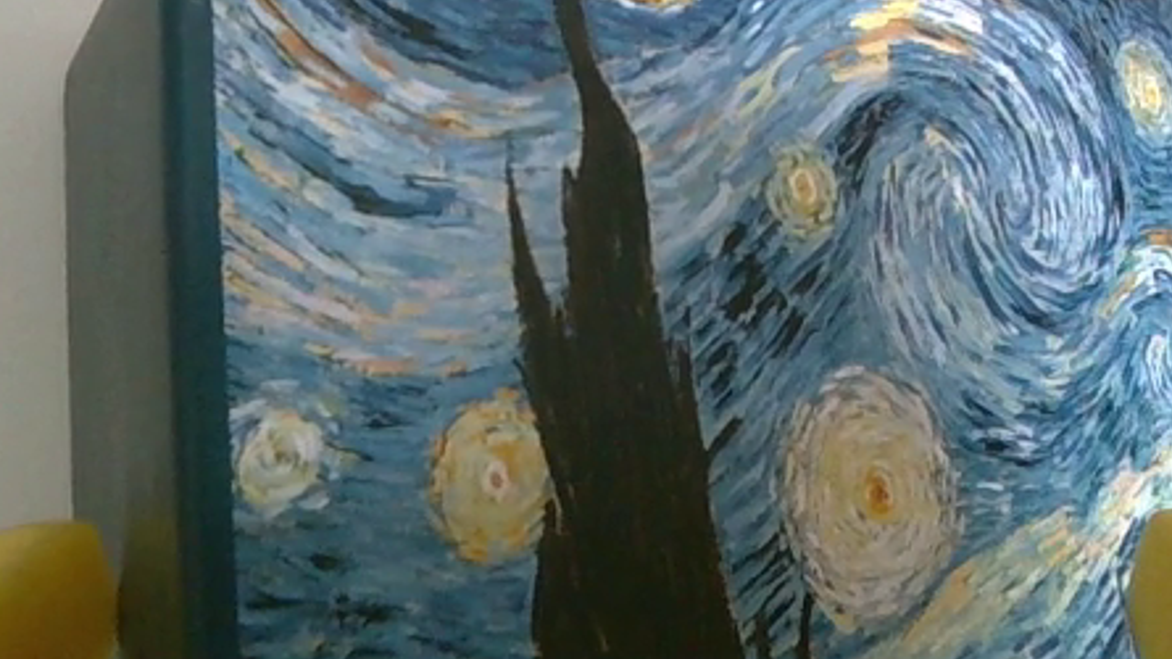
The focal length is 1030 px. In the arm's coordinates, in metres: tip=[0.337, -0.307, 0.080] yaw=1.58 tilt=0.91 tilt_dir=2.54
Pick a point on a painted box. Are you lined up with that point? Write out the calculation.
Painted box: at (751, 293)
Spot straight below the gripper: (621, 564)
Error right in the image ≈ 0.005 m
Error up in the image ≈ 0.024 m
Image right, in the arm's axes = (cos(yaw), sin(yaw)) = (cos(1.58), sin(1.58)) = (-0.009, 1.000)
Image up, in the arm's axes = (-sin(yaw), cos(yaw)) = (-1.000, -0.009)
Move = error right × image right + error up × image up = 0.005 × (-0.009, 1.000) + 0.024 × (-1.000, -0.009) = (-0.024, 0.005) m
Goal = tip + move = (0.337, -0.307) + (-0.024, 0.005) = (0.313, -0.302) m
Length of the move = √((-0.024)² + 0.005²) = 0.025 m
Lined up (within 0.02 m)? 0.025 ≥ 0.02, so no
